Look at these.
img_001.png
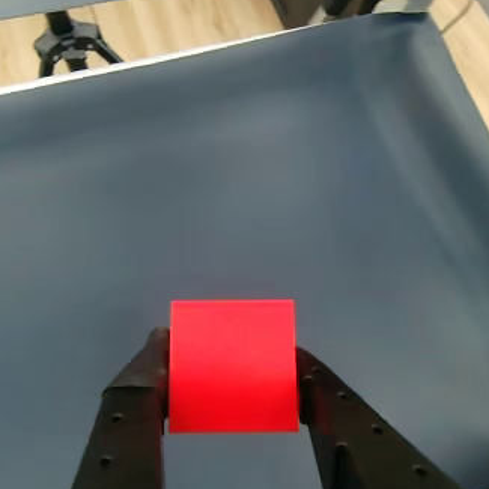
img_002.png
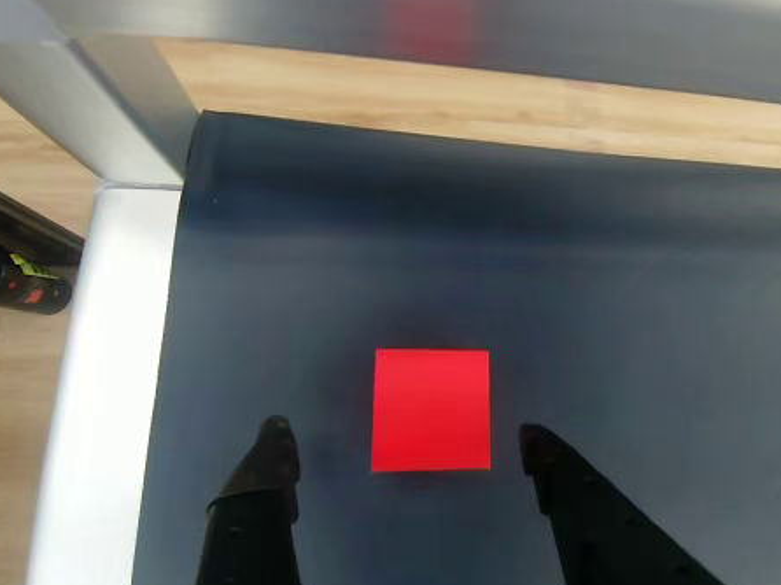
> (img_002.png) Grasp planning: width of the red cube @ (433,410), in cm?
~2.9 cm
